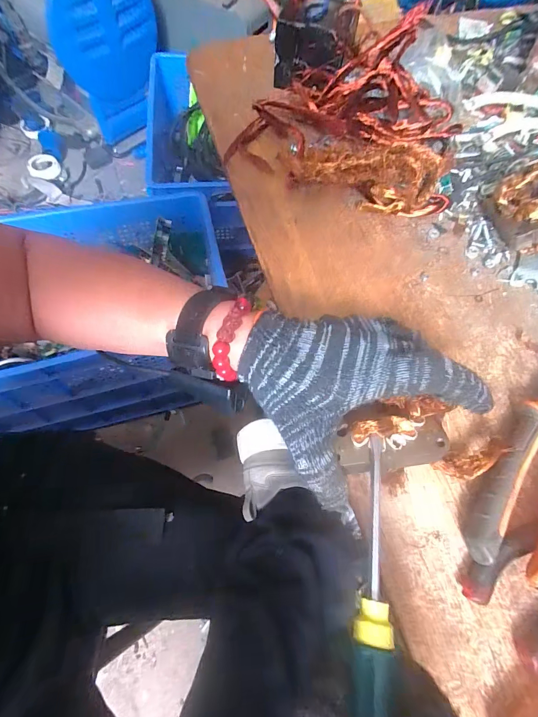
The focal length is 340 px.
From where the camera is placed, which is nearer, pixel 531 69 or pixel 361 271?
pixel 361 271

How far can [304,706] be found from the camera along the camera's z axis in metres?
0.149

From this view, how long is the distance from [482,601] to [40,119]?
1.855 m

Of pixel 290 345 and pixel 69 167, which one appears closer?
pixel 290 345

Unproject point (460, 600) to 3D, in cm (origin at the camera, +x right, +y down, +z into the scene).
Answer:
(12.7, 16.1, 22.5)

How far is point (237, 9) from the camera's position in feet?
3.663

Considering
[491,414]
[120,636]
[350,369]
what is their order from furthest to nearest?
[120,636] > [491,414] > [350,369]

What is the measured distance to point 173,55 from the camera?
1028 millimetres

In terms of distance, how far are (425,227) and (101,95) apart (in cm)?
137.2

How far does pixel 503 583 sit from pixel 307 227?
1.099ft

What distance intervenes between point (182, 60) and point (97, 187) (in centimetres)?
51.6

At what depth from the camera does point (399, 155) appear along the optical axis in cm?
32.2

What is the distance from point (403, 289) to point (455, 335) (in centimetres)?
6.3

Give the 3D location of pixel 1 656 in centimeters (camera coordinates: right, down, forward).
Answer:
(-22.4, 25.0, 28.4)

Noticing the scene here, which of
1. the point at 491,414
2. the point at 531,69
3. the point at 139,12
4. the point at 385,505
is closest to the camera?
the point at 385,505

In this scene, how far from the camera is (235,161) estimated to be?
0.384 metres

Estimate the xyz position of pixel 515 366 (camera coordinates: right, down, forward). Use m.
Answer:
(0.214, 0.007, 0.294)

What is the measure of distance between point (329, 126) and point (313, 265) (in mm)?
170

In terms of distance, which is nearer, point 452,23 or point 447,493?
point 447,493

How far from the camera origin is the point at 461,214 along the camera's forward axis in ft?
1.188

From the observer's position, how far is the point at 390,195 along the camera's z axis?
13.50 inches

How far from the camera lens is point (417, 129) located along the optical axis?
363 mm

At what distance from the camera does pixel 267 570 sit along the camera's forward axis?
33.6 cm
